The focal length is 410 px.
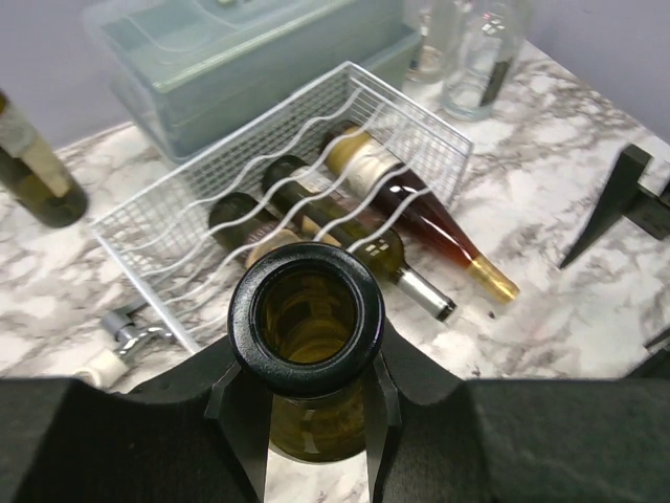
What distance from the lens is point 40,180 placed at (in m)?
0.51

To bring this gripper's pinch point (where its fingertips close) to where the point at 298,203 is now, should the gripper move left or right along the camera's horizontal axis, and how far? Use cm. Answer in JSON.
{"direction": "left", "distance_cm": 3.7}

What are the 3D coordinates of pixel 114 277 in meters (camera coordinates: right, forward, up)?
(-0.297, 0.541, -0.027)

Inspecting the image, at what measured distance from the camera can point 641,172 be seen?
310 millimetres

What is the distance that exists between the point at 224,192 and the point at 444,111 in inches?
16.36

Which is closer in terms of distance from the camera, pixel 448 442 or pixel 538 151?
pixel 448 442

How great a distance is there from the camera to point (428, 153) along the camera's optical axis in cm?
64.9

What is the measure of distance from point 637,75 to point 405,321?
0.61 m

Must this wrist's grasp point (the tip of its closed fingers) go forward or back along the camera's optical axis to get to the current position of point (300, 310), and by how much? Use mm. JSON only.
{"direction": "back", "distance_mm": 45}

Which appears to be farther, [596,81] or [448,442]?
[596,81]

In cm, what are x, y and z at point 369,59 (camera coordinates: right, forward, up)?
(4.4, 59.0, 28.5)

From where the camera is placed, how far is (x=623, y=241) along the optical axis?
572 millimetres

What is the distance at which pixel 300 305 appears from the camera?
0.331ft

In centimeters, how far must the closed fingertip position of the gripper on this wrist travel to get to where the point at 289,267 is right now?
6.6

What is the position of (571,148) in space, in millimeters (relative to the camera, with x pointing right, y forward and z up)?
(378, 661, 176)

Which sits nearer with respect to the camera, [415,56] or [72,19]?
[72,19]

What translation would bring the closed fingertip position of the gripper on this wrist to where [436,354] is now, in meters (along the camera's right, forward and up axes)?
(0.124, 0.343, -0.099)

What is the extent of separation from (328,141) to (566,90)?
0.48 metres

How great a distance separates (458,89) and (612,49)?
0.31 metres

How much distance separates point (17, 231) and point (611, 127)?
942mm

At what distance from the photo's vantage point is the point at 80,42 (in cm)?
57.0

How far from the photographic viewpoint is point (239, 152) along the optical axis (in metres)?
0.49

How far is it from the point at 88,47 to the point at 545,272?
0.71 m

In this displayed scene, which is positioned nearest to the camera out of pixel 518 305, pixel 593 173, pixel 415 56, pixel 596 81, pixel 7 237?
pixel 518 305

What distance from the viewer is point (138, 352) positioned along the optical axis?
0.49 m

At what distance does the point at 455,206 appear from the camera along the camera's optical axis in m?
0.60

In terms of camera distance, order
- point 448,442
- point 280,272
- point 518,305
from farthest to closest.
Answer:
point 518,305 > point 280,272 > point 448,442
